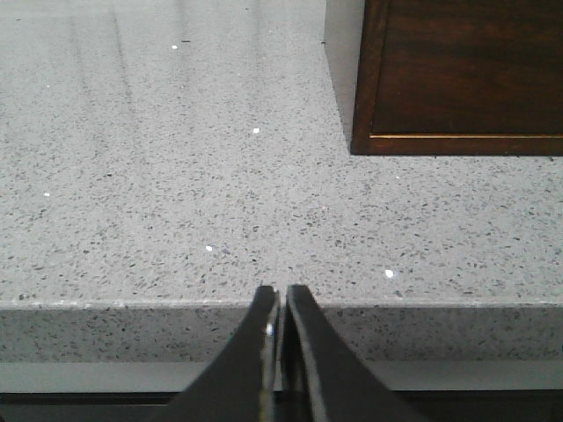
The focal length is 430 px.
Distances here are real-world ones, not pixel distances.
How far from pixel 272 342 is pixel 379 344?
0.394 ft

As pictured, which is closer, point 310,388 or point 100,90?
point 310,388

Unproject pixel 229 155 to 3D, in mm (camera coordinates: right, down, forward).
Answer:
(-35, -25, 286)

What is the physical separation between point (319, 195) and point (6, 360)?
0.172 metres

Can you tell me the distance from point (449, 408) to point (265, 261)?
3.98 inches

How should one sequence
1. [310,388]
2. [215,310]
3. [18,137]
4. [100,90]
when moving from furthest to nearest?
[100,90] > [18,137] > [215,310] > [310,388]

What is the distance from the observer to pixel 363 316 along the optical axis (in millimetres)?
183

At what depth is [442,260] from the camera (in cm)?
20.2

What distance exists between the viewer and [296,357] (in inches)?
3.30

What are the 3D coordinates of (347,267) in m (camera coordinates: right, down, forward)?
(0.030, 0.034, 0.199)

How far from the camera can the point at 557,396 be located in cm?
19.2

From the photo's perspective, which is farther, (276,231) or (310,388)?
(276,231)

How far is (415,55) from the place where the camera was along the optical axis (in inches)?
9.59

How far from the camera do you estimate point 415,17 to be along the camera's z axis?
0.232 meters

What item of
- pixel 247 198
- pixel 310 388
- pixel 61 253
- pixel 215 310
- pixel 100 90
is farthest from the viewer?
pixel 100 90

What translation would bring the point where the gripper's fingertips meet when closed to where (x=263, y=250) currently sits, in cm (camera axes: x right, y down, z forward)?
(-0.9, -0.6, 9.3)

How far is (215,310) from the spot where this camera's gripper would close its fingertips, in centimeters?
7.4

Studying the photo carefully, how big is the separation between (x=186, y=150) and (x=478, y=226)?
183 mm

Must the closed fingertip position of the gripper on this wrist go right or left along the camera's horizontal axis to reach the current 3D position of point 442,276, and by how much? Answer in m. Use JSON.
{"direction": "right", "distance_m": 0.072}

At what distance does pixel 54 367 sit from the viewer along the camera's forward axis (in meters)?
0.200

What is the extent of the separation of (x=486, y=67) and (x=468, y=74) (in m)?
0.010

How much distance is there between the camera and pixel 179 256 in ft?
0.678

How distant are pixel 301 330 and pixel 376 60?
0.193 metres

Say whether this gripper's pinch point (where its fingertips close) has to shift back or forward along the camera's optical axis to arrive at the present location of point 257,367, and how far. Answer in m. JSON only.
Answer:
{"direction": "back", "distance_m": 0.042}

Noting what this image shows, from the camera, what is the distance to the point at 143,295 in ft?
0.615

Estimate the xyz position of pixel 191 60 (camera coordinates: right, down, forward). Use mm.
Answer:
(-95, -140, 456)

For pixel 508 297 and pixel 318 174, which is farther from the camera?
pixel 318 174
